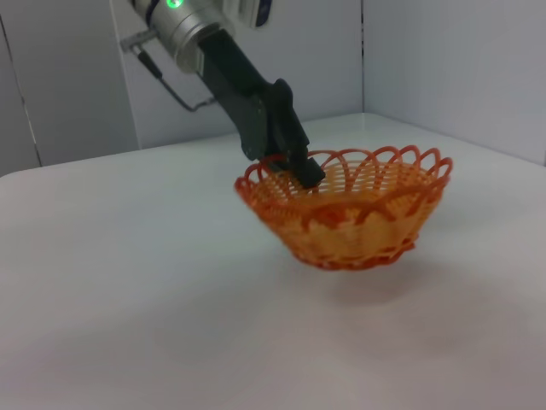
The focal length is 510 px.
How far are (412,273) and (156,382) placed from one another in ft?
0.66

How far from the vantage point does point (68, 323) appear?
37.2cm

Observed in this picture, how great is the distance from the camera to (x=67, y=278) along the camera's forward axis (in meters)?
0.43

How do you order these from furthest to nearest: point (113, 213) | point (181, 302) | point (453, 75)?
point (453, 75)
point (113, 213)
point (181, 302)

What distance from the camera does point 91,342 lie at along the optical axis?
0.35m

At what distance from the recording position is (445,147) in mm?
689

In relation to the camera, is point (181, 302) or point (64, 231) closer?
point (181, 302)

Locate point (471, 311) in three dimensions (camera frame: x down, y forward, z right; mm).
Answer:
(69, 344, 127)

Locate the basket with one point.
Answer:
[355, 208]

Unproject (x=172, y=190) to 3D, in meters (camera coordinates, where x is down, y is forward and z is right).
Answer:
(-0.020, 0.624, -0.128)

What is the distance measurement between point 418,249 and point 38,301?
0.30 metres

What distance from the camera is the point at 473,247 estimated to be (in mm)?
425

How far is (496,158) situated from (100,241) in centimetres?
46.3

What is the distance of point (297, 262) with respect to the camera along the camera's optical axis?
16.76 inches

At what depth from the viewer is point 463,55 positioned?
67.4 cm

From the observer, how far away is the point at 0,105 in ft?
3.33

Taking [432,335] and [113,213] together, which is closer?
[432,335]

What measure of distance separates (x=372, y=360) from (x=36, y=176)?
59.4 centimetres
